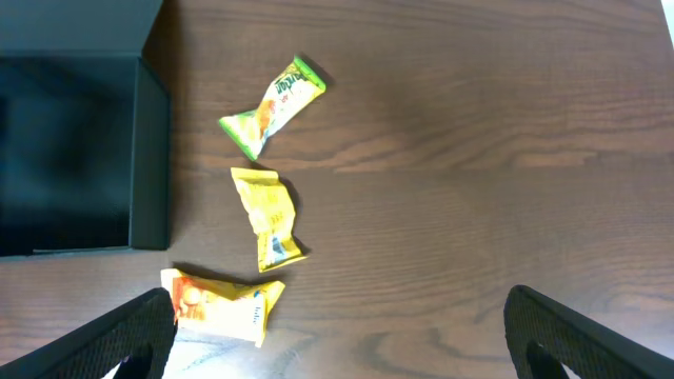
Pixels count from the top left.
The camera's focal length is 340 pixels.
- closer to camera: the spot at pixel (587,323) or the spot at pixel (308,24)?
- The nearer one is the spot at pixel (587,323).
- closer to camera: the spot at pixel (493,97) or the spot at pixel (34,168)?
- The nearer one is the spot at pixel (34,168).
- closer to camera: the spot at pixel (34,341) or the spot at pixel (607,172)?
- The nearer one is the spot at pixel (34,341).
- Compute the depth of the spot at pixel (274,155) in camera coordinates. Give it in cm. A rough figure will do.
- 39 cm.
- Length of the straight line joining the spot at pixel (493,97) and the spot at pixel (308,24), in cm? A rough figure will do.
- Estimated: 25 cm.
